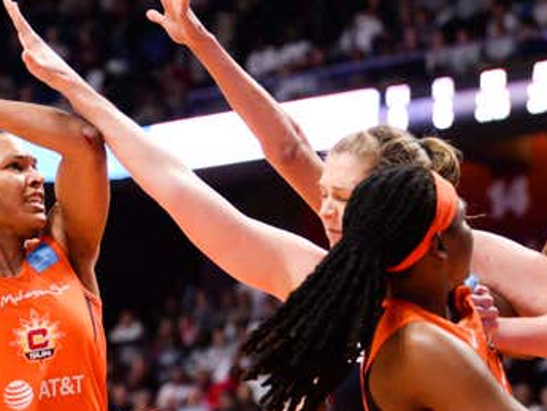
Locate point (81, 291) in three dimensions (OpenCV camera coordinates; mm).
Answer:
(-515, 230, 3868)

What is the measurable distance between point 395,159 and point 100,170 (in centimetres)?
98

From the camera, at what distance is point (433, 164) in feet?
11.3

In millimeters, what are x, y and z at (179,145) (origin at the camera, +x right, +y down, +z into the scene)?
(-982, -632, 15177)

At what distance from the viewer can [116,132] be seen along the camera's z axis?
3.63 metres

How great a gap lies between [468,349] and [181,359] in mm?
13230

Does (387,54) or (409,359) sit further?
(387,54)

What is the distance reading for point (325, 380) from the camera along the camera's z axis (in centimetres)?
276

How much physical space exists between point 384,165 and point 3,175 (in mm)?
1191

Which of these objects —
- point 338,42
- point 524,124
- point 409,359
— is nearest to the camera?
point 409,359

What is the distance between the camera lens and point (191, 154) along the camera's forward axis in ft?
49.6

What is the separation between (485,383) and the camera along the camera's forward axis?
2.57m

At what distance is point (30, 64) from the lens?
147 inches

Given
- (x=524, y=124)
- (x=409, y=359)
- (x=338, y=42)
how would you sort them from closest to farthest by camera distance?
1. (x=409, y=359)
2. (x=524, y=124)
3. (x=338, y=42)

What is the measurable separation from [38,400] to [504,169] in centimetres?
1261

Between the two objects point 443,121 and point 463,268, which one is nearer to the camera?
point 463,268

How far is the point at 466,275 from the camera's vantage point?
9.35 ft

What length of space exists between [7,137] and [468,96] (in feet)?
29.8

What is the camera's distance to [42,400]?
3.64 m

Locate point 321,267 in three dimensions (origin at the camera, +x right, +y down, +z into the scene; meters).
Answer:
(0.09, 0.12, 2.72)

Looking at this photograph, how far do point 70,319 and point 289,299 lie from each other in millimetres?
1165

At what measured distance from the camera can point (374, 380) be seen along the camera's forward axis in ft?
8.84

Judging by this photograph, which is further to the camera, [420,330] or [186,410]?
[186,410]
